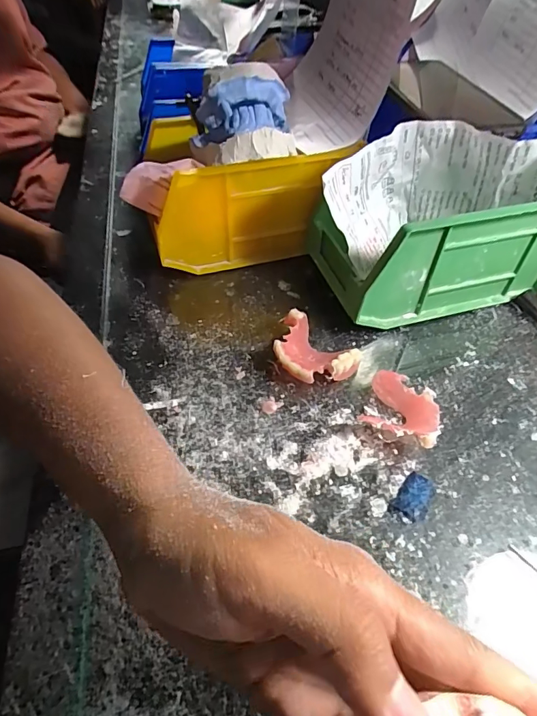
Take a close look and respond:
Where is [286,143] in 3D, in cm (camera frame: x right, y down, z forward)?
(1.3, -15.3, 31.7)

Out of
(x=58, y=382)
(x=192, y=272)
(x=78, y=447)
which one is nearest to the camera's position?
(x=78, y=447)

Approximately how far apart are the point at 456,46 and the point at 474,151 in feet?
0.701

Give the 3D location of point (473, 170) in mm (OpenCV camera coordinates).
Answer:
(146, -133, 315)

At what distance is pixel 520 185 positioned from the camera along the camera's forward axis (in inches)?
12.00

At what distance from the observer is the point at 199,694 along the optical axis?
0.186 metres

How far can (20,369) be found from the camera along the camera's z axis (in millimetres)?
216

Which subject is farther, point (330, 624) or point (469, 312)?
point (469, 312)

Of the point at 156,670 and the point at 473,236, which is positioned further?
the point at 473,236

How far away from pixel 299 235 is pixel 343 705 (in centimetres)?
30.7

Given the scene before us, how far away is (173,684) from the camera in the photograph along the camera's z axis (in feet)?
0.615

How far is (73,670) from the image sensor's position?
19.1 centimetres

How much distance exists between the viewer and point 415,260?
11.49 inches

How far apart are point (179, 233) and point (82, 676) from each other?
27.3 cm

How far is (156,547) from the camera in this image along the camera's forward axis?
0.443 feet

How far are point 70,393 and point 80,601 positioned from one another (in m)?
0.098

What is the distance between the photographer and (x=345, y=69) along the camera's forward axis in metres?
0.330

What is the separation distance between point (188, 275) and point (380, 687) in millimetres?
304

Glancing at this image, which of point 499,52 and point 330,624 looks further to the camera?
point 499,52

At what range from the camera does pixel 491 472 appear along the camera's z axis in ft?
0.834

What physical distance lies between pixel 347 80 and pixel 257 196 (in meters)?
0.110

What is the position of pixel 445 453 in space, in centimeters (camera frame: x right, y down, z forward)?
(10.5, 5.7, 26.2)

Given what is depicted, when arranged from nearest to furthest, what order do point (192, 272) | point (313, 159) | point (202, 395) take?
point (202, 395), point (313, 159), point (192, 272)
